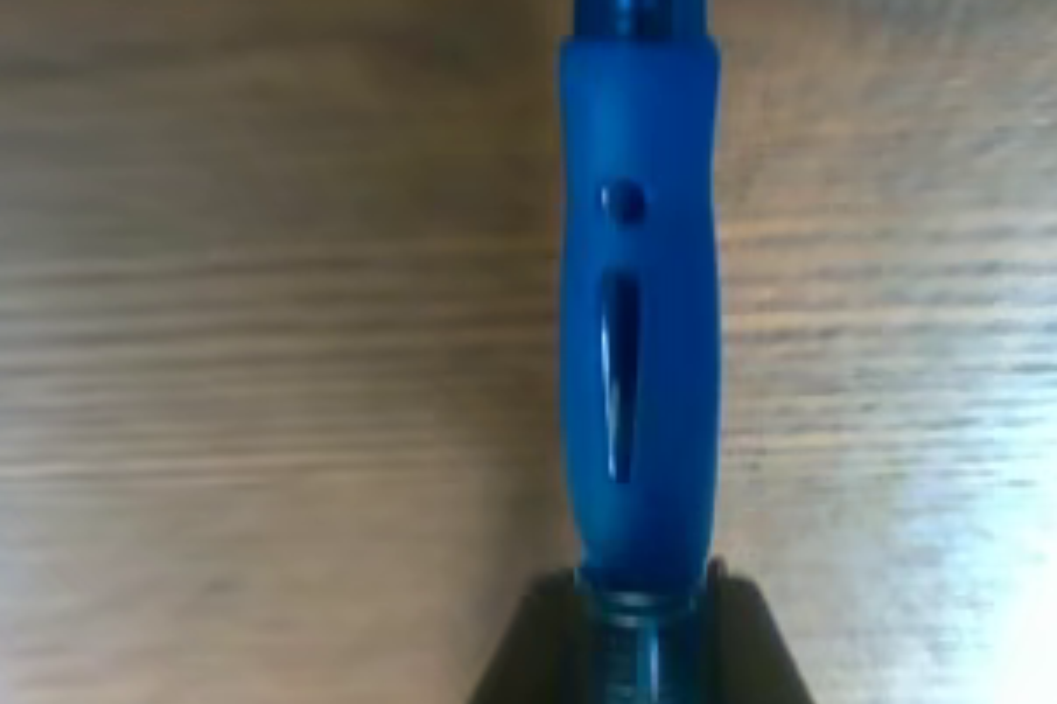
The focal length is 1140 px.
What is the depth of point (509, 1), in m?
0.102
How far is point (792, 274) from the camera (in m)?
0.108
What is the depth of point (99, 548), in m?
0.120
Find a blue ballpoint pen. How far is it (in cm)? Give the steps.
Location: (638, 61)
Edges: (561, 308), (715, 308)
Size in pixels = 715 - 561 = 154 px
Physical size ~ 1.2 cm
Distance from the camera = focal length * physical size / size in pixels = 1140 * 1.2 / 154 = 8.9 cm
